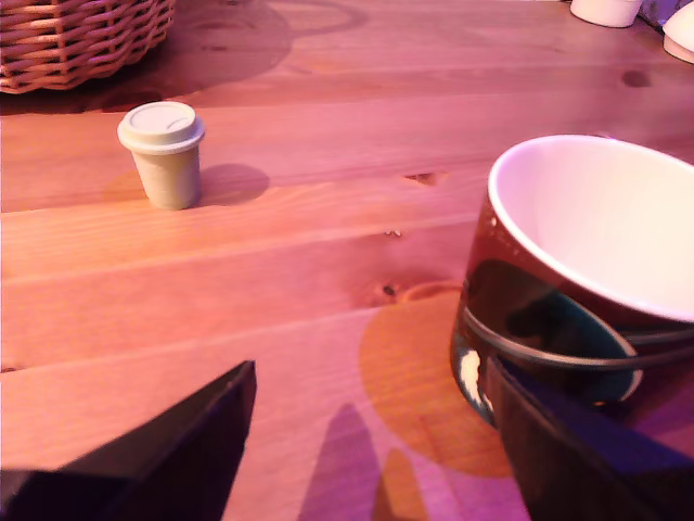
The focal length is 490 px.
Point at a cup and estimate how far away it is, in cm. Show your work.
Pixel: (163, 132)
Edge pixels: (148, 104), (195, 200)
Span in pixels = √((195 - 148)² + (200 - 104)²) = 107 px
True span ≈ 4.8 cm
Depth = focal length · true span / span in pixels = 490 · 4.8 / 107 = 22.0 cm
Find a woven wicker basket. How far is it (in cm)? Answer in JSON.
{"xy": [59, 43], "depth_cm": 27.1}
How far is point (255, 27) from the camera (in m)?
0.43
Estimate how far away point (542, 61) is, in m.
0.43
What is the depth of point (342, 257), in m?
0.23
